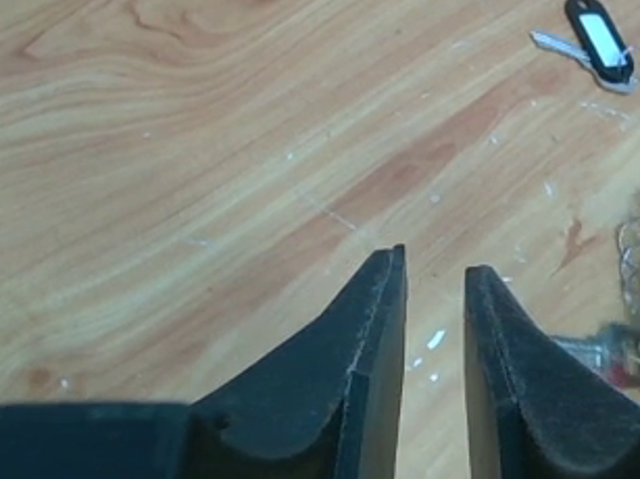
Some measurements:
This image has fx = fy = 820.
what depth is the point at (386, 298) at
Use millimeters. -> 119 mm.
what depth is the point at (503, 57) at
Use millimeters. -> 340 mm.
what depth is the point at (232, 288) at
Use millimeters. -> 274 mm.
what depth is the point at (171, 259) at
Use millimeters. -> 273 mm.
